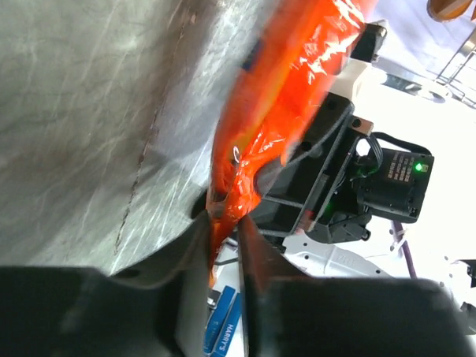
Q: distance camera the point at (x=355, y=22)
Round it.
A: 14 cm.
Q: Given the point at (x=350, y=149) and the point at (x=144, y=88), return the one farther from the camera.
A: It's the point at (x=350, y=149).
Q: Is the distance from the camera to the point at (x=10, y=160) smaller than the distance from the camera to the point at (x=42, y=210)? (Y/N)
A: Y
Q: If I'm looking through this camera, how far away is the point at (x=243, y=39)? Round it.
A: Maybe 24 cm.
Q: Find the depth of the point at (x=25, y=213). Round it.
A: Its depth is about 10 cm.
